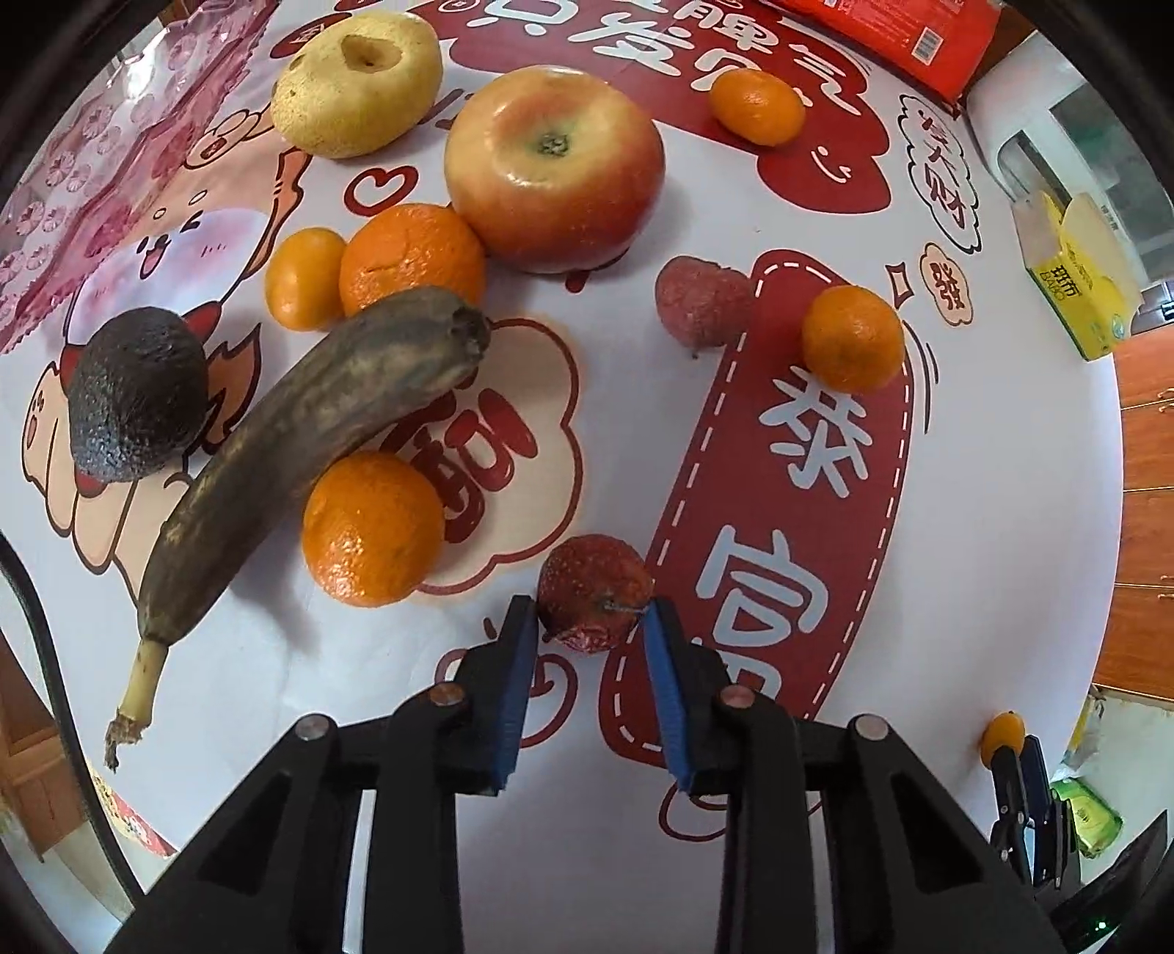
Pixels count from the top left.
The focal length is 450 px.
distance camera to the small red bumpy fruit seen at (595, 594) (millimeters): 114
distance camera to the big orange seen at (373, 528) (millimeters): 98
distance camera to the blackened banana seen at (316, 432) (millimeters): 95
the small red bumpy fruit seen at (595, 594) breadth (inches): 1
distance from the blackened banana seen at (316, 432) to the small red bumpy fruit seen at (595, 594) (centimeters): 8
